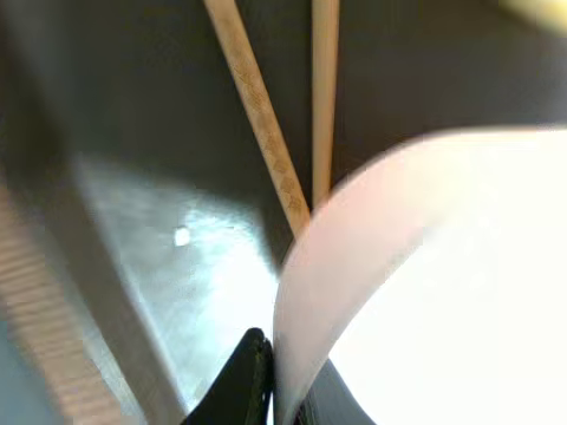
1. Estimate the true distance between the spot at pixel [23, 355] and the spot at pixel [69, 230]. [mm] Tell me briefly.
Straight line: 53 mm.
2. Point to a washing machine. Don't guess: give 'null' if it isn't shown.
null
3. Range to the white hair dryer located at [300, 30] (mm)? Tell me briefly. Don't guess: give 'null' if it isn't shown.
null
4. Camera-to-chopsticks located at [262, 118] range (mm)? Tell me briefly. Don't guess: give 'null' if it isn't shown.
It's 116 mm away.
